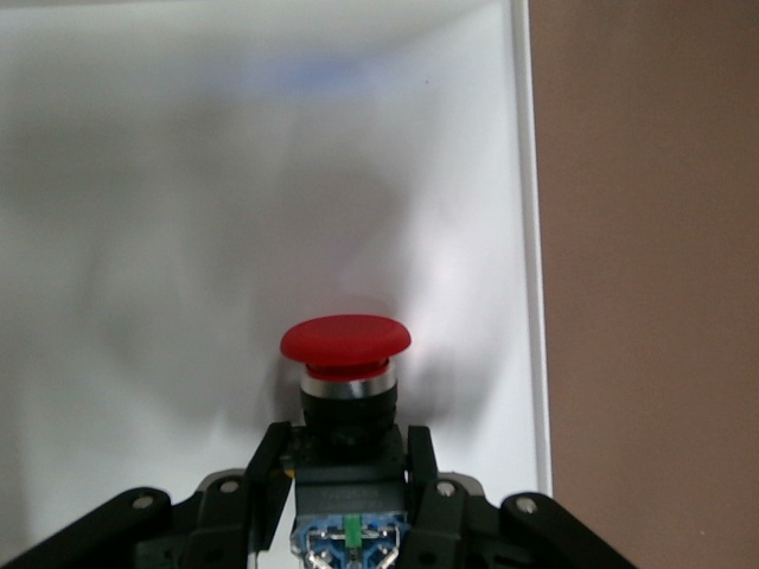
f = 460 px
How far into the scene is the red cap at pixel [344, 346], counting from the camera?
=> 13.6 cm
